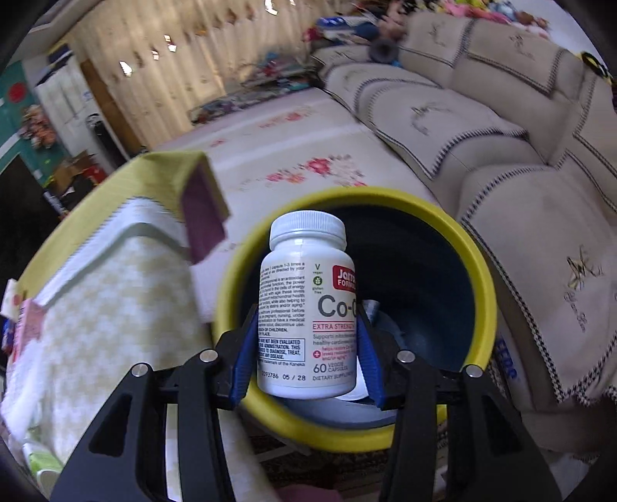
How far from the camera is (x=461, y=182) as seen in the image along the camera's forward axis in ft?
1.95

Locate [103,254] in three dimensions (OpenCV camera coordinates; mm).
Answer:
(-232, 2, 197)

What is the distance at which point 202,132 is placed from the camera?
70.91 inches

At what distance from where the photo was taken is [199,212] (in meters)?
0.46

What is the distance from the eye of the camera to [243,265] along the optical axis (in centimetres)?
21.1

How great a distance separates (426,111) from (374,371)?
0.96m

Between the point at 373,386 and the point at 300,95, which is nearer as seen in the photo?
the point at 373,386

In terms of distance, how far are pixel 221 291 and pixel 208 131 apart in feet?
6.78

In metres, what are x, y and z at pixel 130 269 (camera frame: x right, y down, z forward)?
(-0.159, 0.015, 0.172)

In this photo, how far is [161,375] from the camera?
0.211 ft

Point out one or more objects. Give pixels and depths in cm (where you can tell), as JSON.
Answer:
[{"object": "white supplement bottle", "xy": [307, 309], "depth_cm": 9.0}, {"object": "sofa", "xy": [521, 216]}]

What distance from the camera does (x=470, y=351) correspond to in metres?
0.13

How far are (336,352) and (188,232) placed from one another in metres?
0.45

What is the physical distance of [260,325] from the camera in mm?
94

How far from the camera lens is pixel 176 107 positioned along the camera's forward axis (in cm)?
196.1

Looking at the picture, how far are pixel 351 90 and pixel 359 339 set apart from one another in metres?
1.46

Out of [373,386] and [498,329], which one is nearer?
[373,386]

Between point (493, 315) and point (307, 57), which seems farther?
point (307, 57)
